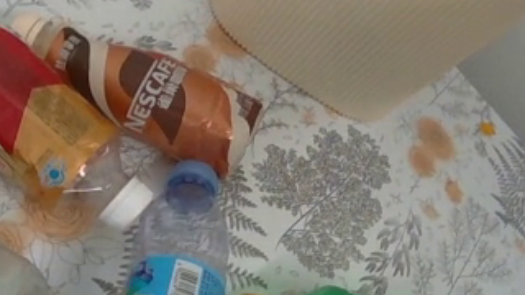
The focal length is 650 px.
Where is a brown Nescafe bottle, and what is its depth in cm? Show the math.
Pixel: (164, 102)
Edge pixels: (12, 26), (246, 143)
Apparent size = sqrt((246 - 12)**2 + (143 - 26)**2) = 262 px
Real size ~ 16.1 cm
Distance from the camera = focal length * real size / apparent size = 650 * 16.1 / 262 = 39.9 cm
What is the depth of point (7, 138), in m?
0.332
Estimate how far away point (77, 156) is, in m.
0.338
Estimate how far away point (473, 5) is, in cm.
42.9
